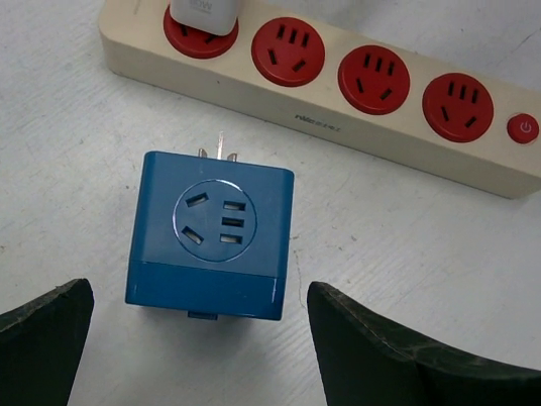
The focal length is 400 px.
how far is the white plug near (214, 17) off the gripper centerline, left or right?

Right 0.2 inches.

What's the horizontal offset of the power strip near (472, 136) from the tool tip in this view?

Right 5.3 inches.

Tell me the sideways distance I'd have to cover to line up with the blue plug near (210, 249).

Right 0.2 inches.

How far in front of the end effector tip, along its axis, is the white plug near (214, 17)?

4.3 inches.

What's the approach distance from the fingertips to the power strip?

3.3 inches.

